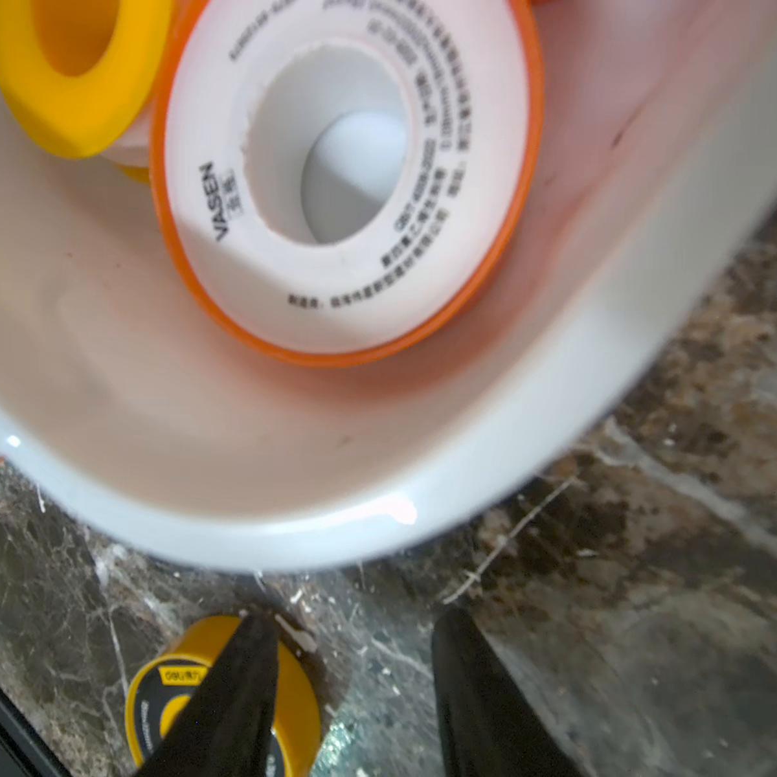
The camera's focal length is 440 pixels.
If I add a logo on one half, which half keeps it off the yellow spool seen at column 73, row 52, left or right? right
Suppose the picture is spun 180°: on which side of the sealing tape spool seen at column 345, row 138 does the yellow spool seen at column 73, row 52 land, right or left? right
